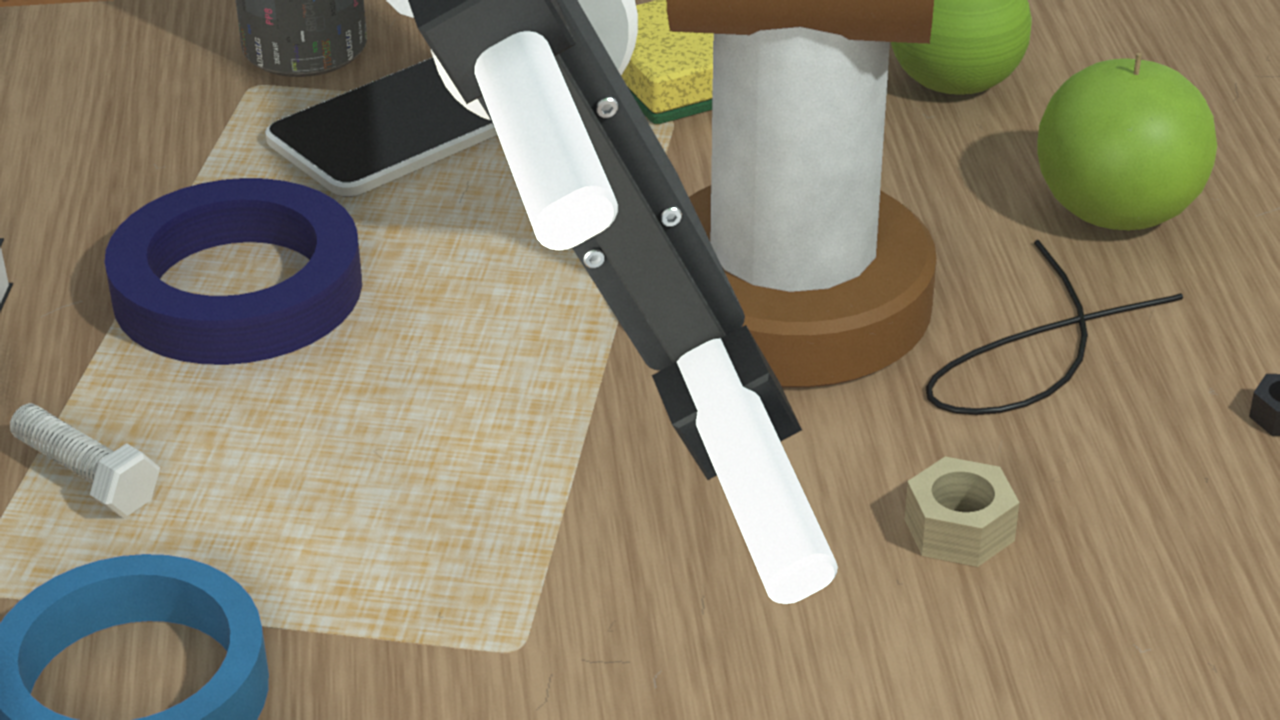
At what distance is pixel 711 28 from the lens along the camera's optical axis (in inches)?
36.65

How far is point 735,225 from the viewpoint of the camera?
995 millimetres

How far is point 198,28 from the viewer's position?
1.26m

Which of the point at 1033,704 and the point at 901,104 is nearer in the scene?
the point at 1033,704

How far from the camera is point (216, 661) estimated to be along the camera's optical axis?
874 mm

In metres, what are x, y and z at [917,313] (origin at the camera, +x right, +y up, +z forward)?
(0.120, 0.020, 1.009)

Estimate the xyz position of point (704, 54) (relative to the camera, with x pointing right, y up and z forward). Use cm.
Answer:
(3.2, 15.4, 117.6)

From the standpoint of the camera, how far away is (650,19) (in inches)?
47.46

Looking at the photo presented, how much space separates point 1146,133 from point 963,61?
138 mm

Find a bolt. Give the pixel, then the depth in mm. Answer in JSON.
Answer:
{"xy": [90, 459], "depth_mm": 940}

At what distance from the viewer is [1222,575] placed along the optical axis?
0.91m

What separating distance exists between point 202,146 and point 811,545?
73.8 centimetres

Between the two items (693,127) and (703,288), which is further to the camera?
(693,127)

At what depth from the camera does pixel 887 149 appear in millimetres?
1155

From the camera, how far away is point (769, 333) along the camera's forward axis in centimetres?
98.3

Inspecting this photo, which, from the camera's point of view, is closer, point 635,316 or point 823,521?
point 635,316

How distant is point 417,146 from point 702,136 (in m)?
0.14

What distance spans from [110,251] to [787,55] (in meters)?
0.33
